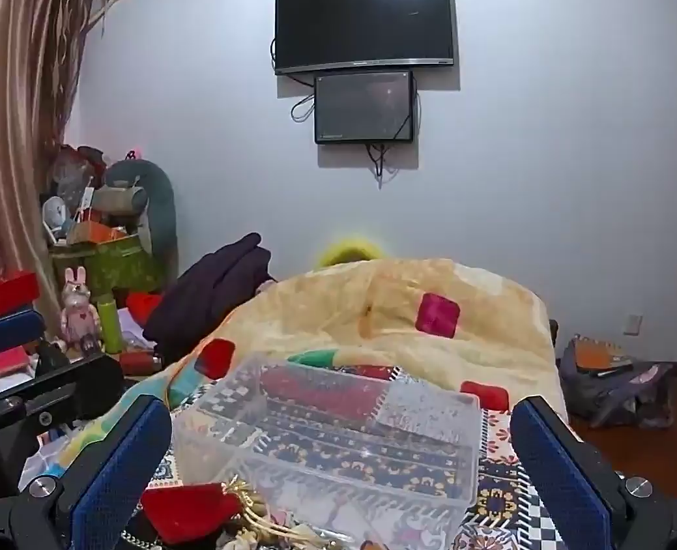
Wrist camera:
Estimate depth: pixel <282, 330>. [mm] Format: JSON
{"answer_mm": 856}
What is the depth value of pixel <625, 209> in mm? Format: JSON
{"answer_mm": 1340}
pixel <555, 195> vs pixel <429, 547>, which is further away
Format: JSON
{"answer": "pixel <555, 195>"}
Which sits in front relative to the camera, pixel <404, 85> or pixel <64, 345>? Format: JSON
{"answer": "pixel <64, 345>"}
